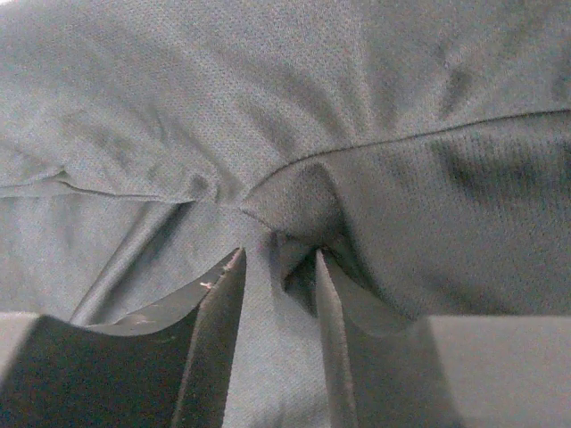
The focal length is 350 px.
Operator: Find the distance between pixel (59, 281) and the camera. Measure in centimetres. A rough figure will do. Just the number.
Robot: 22
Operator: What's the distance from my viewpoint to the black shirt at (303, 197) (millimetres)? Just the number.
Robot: 130
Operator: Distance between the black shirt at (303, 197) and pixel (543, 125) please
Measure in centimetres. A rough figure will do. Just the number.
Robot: 8
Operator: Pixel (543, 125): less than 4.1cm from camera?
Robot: no
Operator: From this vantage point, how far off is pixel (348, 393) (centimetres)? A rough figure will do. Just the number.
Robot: 6
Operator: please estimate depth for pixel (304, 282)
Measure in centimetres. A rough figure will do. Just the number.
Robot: 15
